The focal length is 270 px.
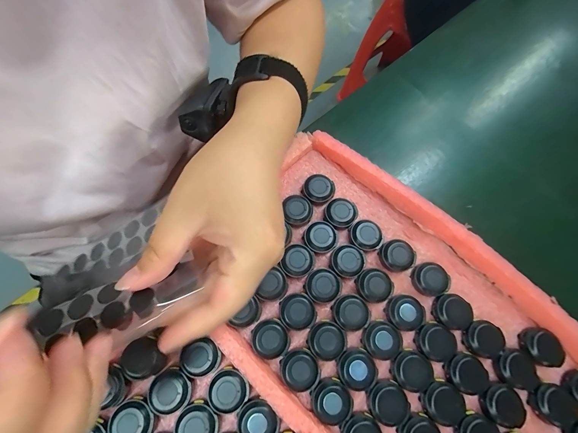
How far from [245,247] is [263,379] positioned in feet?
0.415

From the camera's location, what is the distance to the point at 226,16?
242 millimetres

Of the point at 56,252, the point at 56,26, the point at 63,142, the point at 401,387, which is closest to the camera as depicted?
the point at 56,26

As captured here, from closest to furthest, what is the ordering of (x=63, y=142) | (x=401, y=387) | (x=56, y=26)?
(x=56, y=26), (x=63, y=142), (x=401, y=387)

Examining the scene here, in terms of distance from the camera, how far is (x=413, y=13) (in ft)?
2.686

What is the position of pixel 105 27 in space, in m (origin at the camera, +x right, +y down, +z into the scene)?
(-0.114, -0.117, 0.169)

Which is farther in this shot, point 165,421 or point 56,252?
point 56,252

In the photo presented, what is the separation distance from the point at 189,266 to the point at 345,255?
13.3 cm

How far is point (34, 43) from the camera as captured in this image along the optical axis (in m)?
0.158

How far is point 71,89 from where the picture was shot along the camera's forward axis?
17.8cm

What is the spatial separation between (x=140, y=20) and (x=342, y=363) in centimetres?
28.0

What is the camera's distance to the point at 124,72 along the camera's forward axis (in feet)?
0.609

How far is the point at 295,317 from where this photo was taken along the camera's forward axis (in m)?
0.222

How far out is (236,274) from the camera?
0.140 metres

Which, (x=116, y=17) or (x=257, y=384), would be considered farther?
(x=257, y=384)

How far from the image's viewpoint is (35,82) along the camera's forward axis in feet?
0.549

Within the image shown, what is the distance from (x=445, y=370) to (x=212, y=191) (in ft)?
0.753

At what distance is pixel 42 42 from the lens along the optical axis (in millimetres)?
160

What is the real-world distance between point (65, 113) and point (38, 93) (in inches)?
0.63

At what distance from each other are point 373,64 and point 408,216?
1.340 meters

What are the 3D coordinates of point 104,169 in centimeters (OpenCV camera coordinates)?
(-14.5, -3.7, 21.5)

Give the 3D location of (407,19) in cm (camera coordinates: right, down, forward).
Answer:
(36.6, -60.9, 84.0)

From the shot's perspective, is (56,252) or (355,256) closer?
(355,256)
